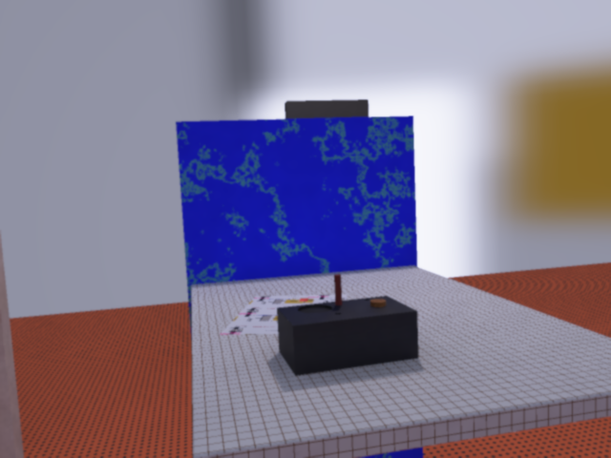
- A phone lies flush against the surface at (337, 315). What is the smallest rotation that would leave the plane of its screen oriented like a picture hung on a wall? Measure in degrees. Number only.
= 89
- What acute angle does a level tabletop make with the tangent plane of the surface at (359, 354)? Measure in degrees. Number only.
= 90
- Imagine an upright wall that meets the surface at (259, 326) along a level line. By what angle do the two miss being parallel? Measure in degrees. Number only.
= 90
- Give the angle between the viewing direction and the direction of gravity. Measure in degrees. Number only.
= 84
